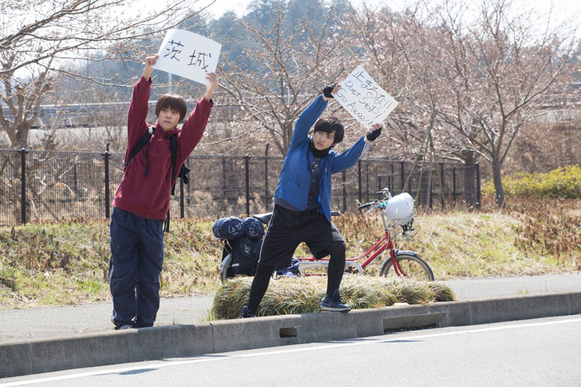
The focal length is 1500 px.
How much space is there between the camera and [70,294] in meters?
18.7

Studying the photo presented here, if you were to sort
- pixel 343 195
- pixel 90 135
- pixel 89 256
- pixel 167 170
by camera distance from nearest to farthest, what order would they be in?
pixel 167 170, pixel 89 256, pixel 343 195, pixel 90 135

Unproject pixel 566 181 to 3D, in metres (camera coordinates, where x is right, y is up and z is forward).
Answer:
(10.30, 0.45, 56.16)

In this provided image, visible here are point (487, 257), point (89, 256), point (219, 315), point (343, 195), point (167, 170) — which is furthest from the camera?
point (343, 195)

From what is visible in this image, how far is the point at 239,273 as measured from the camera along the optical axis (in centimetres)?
1811

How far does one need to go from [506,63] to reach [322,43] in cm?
672

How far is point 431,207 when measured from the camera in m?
41.5

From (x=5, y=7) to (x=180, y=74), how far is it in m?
12.4

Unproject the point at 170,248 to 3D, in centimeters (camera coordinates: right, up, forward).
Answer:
(-188, -86, 2362)

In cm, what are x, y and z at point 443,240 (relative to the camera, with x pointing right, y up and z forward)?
(290, -89, 2842)

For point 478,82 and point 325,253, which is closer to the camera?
point 325,253

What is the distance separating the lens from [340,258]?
13102 millimetres

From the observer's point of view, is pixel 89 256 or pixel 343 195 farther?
pixel 343 195

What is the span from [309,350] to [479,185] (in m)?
33.9

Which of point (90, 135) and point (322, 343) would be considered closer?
point (322, 343)

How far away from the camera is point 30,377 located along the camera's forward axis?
9984 millimetres

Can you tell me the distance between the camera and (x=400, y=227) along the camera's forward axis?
66.0 feet

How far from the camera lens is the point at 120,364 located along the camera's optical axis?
35.9 feet

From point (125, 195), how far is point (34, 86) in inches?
609

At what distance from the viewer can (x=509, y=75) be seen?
42.9m

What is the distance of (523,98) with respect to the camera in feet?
139

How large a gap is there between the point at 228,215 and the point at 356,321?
74.6 ft

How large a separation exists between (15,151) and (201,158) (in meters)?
7.41
